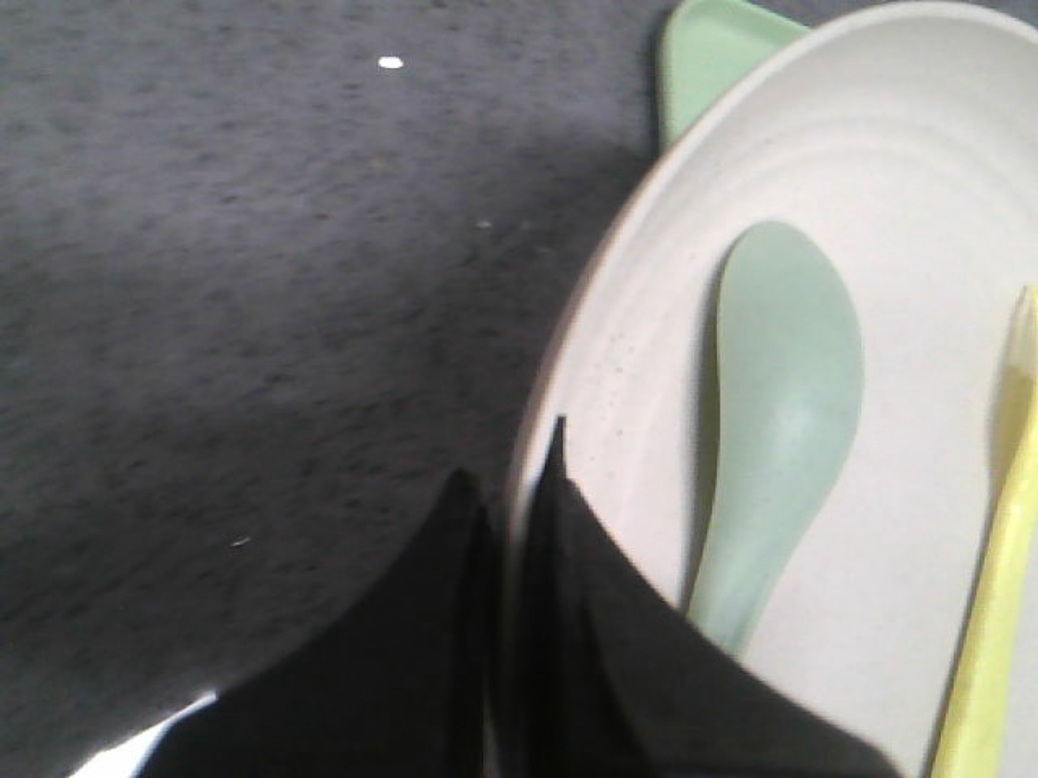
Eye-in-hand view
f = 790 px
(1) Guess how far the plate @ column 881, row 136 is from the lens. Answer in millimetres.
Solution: 185 millimetres.
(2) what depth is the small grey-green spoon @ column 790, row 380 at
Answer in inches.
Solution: 7.0 inches.
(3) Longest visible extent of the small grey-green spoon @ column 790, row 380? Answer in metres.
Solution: 0.083 metres.
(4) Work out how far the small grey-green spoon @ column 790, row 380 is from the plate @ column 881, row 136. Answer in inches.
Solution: 2.4 inches.
